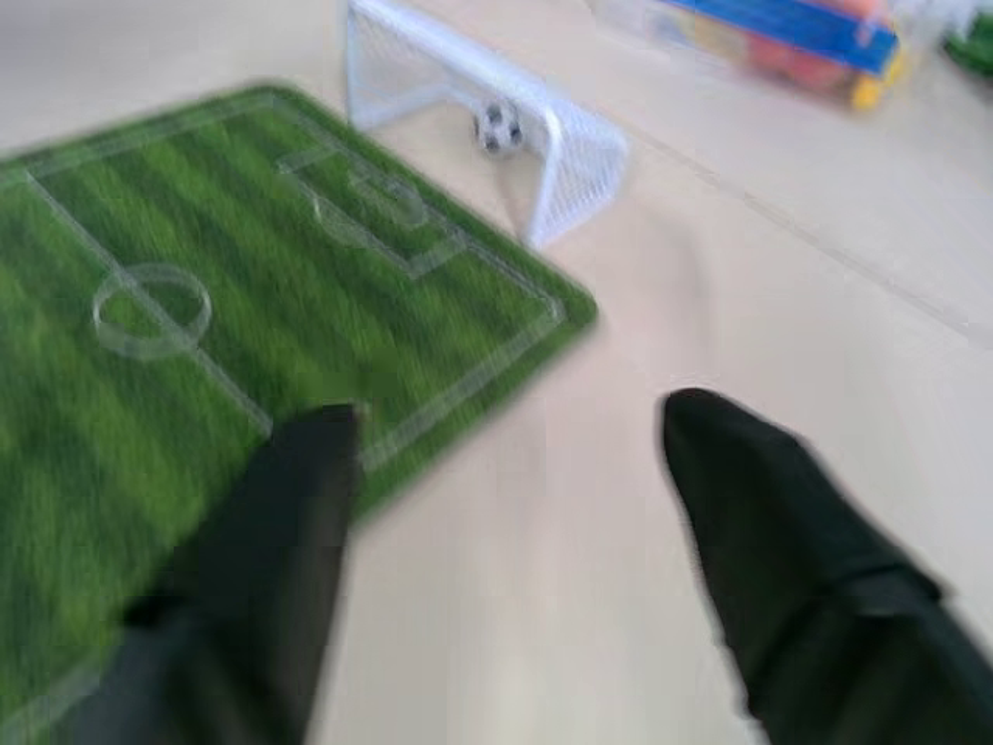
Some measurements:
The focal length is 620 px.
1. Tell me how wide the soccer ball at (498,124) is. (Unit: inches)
0.8 in or so.
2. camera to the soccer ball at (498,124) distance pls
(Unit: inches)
I'd say 11.1 in.
